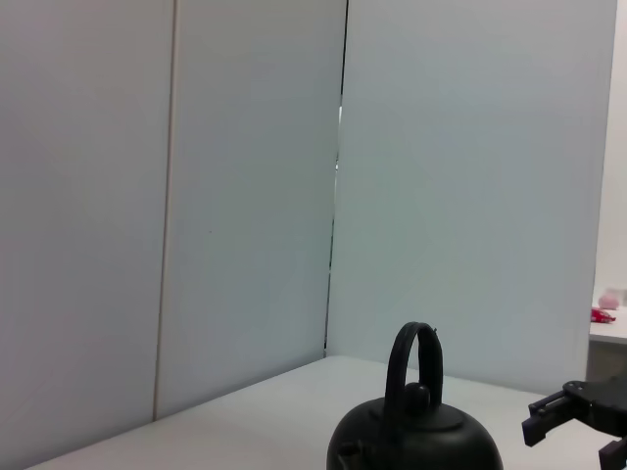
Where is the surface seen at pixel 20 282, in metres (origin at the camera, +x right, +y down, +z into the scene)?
(-0.245, 0.039, 0.516)

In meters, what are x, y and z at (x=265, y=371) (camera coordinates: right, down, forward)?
(-0.059, 0.193, 0.858)

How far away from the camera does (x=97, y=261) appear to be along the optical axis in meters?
0.583

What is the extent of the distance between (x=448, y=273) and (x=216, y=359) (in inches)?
15.07

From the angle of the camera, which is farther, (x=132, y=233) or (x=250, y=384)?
(x=250, y=384)

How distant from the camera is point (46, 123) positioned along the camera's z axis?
0.524 metres

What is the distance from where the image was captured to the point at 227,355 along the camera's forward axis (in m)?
0.777

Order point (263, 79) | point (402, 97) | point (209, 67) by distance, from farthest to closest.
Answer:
point (402, 97) → point (263, 79) → point (209, 67)

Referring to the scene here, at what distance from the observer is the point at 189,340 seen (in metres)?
0.709

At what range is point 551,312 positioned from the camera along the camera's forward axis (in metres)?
0.851

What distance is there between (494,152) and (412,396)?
52.9 cm

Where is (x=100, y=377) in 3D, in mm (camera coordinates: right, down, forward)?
(-205, 140, 598)

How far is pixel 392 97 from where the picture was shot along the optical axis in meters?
0.952

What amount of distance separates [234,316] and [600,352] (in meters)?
1.309

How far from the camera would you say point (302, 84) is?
2.890ft

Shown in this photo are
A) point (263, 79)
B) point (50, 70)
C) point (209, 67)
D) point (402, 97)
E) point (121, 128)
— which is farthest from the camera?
point (402, 97)

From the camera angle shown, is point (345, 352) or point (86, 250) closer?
point (86, 250)

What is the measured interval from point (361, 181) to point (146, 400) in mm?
500

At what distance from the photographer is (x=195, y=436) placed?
2.060 ft

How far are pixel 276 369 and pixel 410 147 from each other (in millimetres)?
400

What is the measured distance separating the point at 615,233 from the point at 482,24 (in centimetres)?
157.0

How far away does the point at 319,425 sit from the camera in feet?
2.219

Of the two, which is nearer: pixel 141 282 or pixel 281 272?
pixel 141 282
